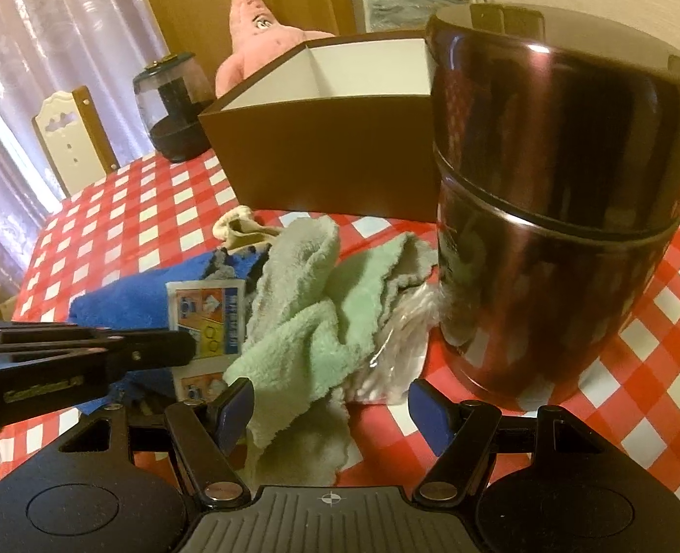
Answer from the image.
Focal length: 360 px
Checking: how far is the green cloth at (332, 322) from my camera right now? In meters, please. 0.202
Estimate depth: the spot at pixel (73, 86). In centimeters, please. 100.1
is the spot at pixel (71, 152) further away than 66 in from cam no
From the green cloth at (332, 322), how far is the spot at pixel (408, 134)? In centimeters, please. 14.5
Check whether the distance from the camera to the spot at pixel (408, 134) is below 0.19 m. no
